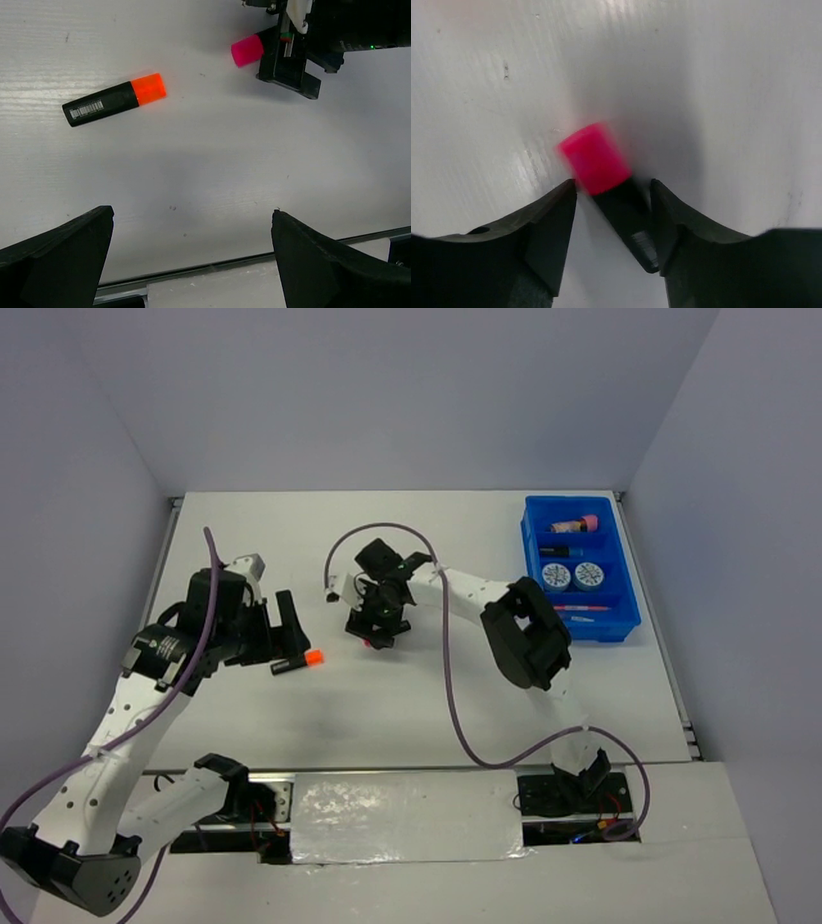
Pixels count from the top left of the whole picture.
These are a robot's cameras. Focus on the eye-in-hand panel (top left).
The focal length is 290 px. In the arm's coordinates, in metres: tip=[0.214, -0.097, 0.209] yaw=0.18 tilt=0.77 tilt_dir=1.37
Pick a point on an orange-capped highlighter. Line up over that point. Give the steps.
Orange-capped highlighter: pixel (114, 99)
Spot straight below the gripper: (139, 165)
Error right in the picture: about -0.025 m
Error up in the picture: about 0.071 m
Picture right, in the arm's axes = (cos(yaw), sin(yaw)) = (cos(0.18), sin(0.18)) = (0.984, 0.179)
Picture up, in the arm's axes = (-sin(yaw), cos(yaw)) = (-0.179, 0.984)
Move = error right * picture right + error up * picture up = -0.025 * (0.984, 0.179) + 0.071 * (-0.179, 0.984) = (-0.037, 0.065) m
New position = tip + move = (0.214, -0.097) + (-0.037, 0.065) = (0.177, -0.032) m
Length of the move = sqrt((-0.037)^2 + 0.065^2) = 0.075 m
Already lined up (within 0.02 m)? 0.075 >= 0.02, so no
